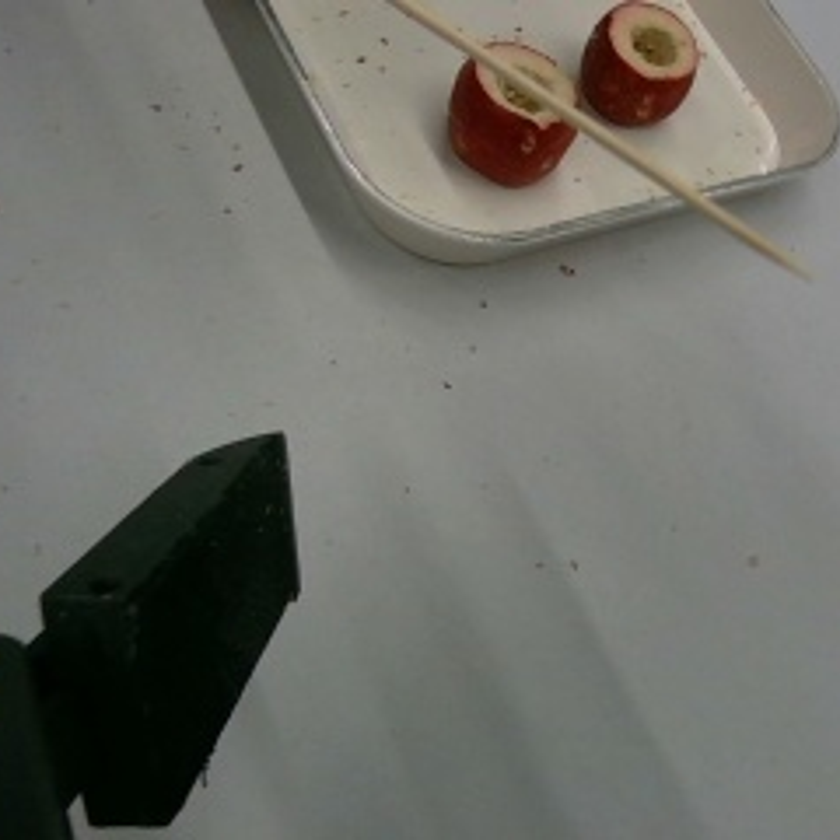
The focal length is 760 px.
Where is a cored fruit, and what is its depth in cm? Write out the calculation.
Position in the image: (642, 54)
Endpoints: (589, 40), (686, 89)
Size in pixels = √((686 − 589)² + (89 − 40)²) = 109 px
Physical size ≈ 2.8 cm
Depth = focal length × physical size ÷ size in pixels = 760 × 2.8 ÷ 109 = 19.5 cm
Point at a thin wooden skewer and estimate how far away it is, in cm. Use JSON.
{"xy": [589, 131], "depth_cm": 18.5}
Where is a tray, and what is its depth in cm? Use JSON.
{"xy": [754, 124], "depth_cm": 22.8}
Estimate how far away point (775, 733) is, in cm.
15.3
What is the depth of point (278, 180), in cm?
16.7
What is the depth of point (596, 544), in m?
0.157
